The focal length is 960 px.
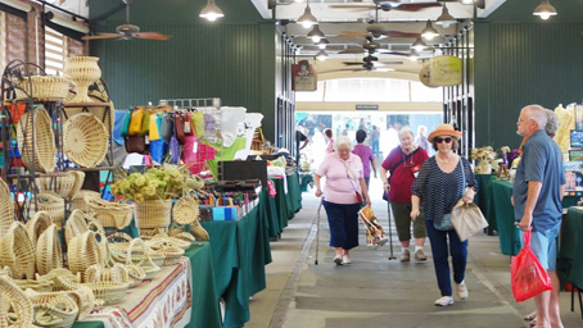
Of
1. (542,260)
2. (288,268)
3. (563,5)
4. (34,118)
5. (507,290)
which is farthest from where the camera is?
(563,5)

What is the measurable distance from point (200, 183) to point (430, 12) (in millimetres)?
13144

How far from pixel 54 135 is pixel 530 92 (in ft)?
44.7

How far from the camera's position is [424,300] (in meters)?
7.67

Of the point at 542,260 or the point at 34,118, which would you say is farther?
the point at 542,260

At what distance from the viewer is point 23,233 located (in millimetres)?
3242

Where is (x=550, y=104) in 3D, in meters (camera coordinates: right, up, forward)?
(4.69, 1.09, 17.17)

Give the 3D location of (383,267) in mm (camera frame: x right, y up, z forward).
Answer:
(937, -1055, 9722)

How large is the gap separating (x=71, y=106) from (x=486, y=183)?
8542 millimetres

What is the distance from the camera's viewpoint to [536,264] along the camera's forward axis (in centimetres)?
569

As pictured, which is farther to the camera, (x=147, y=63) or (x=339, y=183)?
(x=147, y=63)

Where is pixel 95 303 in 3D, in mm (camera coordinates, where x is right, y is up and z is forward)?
(-589, -421, 2921)

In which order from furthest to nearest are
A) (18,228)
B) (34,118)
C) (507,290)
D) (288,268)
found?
1. (288,268)
2. (507,290)
3. (34,118)
4. (18,228)

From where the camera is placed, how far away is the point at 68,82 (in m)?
4.55

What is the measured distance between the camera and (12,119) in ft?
14.6

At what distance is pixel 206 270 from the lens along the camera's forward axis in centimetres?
476

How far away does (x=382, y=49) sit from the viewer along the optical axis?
23783mm

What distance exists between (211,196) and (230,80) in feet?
37.2

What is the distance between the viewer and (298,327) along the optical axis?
6667 mm

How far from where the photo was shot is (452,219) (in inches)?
272

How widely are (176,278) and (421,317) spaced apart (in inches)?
135

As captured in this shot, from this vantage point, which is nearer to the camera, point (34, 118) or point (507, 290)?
point (34, 118)

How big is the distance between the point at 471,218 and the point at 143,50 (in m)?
12.2
